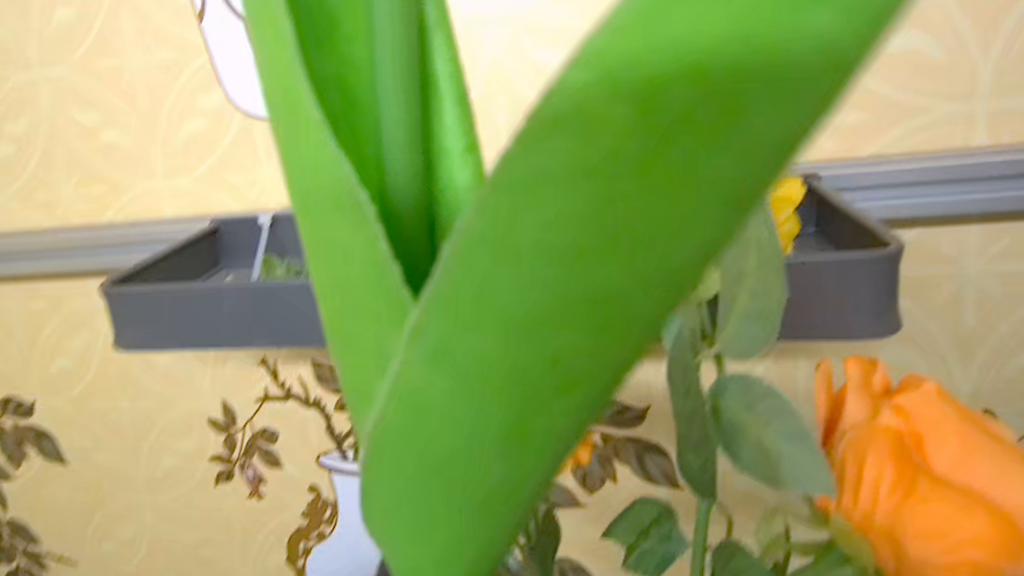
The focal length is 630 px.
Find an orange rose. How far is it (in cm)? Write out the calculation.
Position in the image: (973, 524)
Endpoints: (876, 561), (1002, 425)
Span in the image = sqrt((1002 - 876)^2 + (561 - 425)^2) = 185 px
Actual span: about 5.0 cm
Distance from the camera = focal length * actual span / span in the image = 630 * 5.0 / 185 = 17.0 cm
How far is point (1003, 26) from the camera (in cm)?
35.3
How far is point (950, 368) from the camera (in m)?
0.403
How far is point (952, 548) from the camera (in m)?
0.171
